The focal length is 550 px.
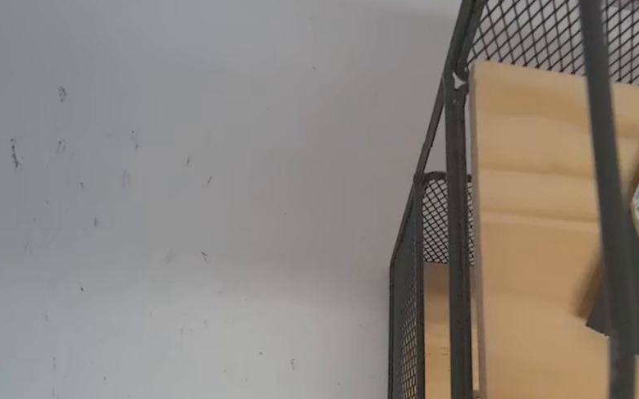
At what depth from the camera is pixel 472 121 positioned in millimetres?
193

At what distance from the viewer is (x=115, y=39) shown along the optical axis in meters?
0.386

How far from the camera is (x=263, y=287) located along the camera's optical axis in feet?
1.063

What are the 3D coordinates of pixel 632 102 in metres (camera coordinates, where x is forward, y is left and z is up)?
(0.198, -0.116, 0.034)

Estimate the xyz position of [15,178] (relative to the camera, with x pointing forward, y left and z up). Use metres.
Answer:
(0.344, 0.161, 0.005)

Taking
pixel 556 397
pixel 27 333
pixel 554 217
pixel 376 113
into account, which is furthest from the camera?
pixel 376 113

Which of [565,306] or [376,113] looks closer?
[565,306]

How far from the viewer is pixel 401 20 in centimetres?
41.1

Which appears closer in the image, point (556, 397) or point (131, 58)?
point (556, 397)

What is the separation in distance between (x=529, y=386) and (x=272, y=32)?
0.982 feet

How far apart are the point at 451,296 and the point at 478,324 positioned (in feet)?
0.042

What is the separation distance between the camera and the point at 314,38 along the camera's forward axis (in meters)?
0.397

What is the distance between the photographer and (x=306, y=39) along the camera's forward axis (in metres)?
0.397

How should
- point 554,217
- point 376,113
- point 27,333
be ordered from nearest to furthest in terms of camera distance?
point 554,217
point 27,333
point 376,113

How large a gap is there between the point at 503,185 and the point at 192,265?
0.201m

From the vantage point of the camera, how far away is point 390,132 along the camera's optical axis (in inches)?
14.68

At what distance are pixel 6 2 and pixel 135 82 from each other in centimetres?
8.5

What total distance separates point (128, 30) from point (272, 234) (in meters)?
0.150

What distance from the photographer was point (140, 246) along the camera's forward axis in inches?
13.04

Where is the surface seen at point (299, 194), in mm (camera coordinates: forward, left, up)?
(350, 8, 0)

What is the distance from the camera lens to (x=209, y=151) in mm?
358

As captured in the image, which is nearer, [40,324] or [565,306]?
[565,306]

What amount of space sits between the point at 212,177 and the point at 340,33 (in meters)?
0.130
